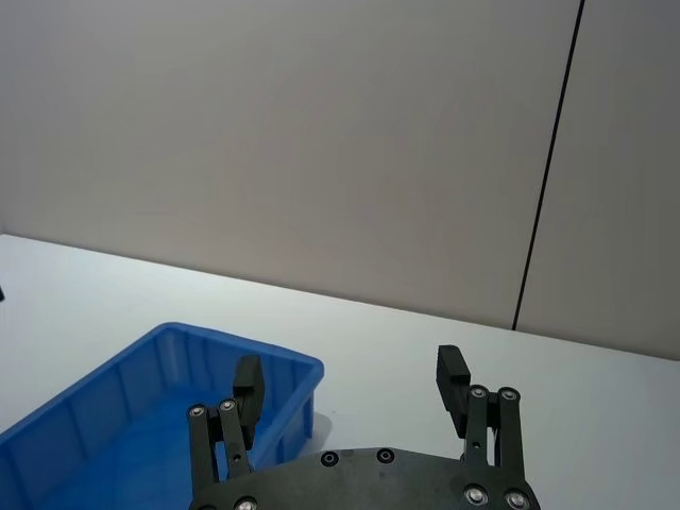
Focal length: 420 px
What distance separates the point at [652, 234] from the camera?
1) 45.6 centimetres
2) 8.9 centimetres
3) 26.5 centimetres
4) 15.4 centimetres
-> 1) 45.6 centimetres
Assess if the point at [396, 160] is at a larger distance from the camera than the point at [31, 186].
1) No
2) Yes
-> 1) No
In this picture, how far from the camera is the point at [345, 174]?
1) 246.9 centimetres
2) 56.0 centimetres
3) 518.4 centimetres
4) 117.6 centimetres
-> 2) 56.0 centimetres
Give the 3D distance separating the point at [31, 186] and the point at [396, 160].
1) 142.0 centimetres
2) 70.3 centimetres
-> 2) 70.3 centimetres
